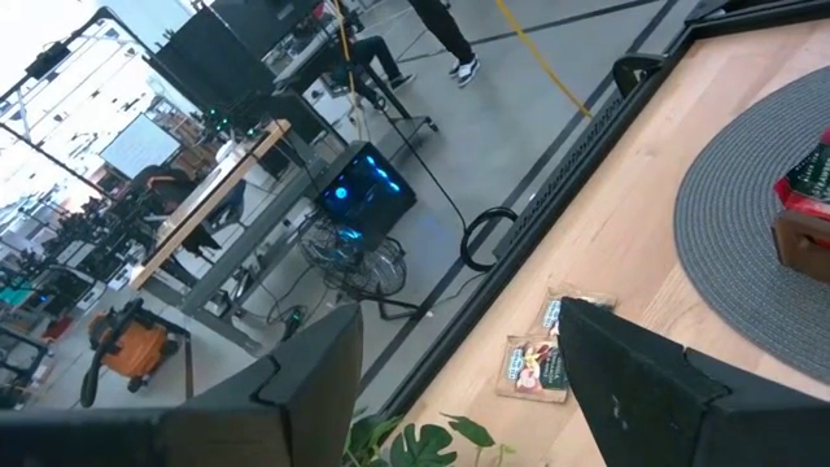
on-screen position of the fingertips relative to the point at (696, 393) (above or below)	above
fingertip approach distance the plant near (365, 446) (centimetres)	17.2
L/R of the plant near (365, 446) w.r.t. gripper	left
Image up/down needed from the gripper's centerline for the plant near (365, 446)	down
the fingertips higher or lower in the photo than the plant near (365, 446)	higher
